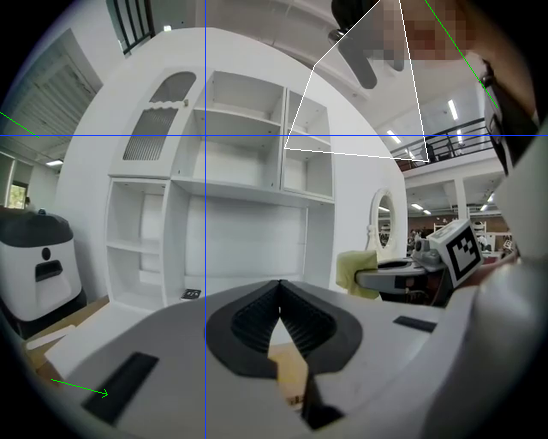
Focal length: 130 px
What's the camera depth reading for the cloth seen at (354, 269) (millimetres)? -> approx. 177 millimeters
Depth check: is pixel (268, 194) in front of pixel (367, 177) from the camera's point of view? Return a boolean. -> true
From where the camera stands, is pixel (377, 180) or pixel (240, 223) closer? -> pixel (240, 223)
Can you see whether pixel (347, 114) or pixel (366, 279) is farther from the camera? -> pixel (347, 114)
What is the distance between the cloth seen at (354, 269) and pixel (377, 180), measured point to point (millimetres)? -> approx. 1468 millimeters
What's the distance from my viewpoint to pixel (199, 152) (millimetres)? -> approx. 611 millimeters
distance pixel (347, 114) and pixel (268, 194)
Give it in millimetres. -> approx. 1403 millimeters
